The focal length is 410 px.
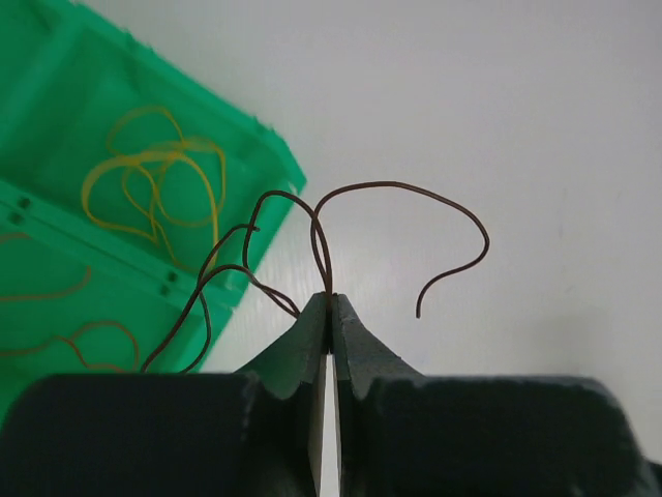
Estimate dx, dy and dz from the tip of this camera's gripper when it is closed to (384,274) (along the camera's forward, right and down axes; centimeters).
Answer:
(24.1, 5.4, -0.3)

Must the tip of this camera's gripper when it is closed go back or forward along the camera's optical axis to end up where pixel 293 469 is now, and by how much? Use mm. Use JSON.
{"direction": "back", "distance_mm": 92}

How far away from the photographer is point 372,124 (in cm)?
38.2

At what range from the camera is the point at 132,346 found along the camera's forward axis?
0.317 m

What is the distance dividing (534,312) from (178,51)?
43.4cm

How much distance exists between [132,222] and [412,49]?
0.302 metres

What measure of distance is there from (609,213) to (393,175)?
297 millimetres

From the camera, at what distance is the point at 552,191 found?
0.457m

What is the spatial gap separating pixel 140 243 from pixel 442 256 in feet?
0.908

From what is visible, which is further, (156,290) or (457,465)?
(156,290)

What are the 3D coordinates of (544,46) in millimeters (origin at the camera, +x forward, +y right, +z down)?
(448, 242, -239)

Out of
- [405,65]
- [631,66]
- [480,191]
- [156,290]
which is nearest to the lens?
[156,290]

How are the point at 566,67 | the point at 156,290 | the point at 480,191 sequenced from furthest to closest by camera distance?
the point at 566,67 > the point at 480,191 > the point at 156,290

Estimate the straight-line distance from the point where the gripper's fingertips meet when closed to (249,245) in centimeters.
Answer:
17.2

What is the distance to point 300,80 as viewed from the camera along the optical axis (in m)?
0.358

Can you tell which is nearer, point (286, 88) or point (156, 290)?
point (156, 290)

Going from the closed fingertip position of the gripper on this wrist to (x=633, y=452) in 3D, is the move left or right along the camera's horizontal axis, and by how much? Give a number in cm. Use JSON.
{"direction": "right", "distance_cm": 2.5}

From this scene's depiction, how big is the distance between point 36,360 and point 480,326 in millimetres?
393

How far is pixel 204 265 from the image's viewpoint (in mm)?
316

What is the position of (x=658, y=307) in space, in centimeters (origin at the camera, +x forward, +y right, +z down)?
(52.0, 42.7, 6.0)

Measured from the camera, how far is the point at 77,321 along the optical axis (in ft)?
0.997

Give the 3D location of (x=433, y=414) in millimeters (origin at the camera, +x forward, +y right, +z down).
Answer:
(32, 8, 12)

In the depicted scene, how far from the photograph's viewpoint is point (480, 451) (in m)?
0.030

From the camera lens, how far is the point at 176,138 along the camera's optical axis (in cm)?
31.7

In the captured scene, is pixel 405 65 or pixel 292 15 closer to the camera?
pixel 292 15

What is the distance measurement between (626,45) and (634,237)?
237mm

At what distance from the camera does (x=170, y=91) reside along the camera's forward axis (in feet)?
0.894
